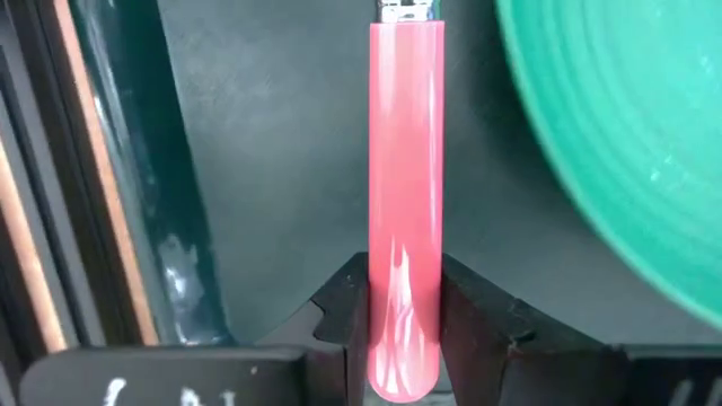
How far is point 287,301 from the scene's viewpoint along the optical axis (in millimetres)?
161

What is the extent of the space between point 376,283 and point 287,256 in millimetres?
83

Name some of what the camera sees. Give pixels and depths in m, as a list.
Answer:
- fork [404,169]: 0.078 m

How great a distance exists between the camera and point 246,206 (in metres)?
0.15

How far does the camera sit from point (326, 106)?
0.14 meters

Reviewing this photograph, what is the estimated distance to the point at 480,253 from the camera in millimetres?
151

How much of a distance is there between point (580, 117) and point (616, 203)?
33 millimetres

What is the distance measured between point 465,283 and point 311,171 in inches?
3.51

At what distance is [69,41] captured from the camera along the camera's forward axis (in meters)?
0.13

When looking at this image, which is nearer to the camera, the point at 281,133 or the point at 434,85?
the point at 434,85

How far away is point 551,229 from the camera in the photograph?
0.14 m

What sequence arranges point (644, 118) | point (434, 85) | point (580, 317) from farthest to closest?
point (580, 317) > point (644, 118) > point (434, 85)

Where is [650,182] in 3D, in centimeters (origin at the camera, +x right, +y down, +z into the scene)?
(10.5, -0.9, 13.2)

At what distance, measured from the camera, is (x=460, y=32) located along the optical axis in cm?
13.0

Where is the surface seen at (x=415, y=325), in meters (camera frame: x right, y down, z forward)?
(0.012, 0.027, 0.084)

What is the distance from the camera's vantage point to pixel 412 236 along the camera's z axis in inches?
3.16

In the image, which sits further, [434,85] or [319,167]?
[319,167]

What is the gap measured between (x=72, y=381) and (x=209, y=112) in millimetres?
127
